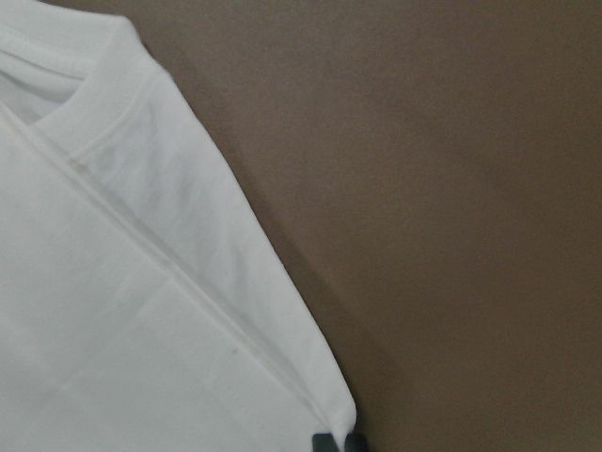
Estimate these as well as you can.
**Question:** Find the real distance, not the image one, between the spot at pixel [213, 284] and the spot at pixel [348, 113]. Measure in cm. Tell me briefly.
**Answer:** Around 8.5 centimetres.

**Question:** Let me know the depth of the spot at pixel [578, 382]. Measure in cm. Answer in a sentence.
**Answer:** Its depth is about 15.1 centimetres.

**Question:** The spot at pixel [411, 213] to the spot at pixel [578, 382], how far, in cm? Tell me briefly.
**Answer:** Estimated: 8.2 centimetres.

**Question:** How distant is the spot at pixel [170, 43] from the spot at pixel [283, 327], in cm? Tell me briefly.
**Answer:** ~12.4 centimetres

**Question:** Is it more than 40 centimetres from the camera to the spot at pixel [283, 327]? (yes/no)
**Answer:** No.

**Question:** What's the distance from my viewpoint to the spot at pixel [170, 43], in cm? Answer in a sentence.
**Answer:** I'd say 17.9 centimetres.

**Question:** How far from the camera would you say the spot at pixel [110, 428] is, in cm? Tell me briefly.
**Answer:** 17.6 centimetres, roughly.

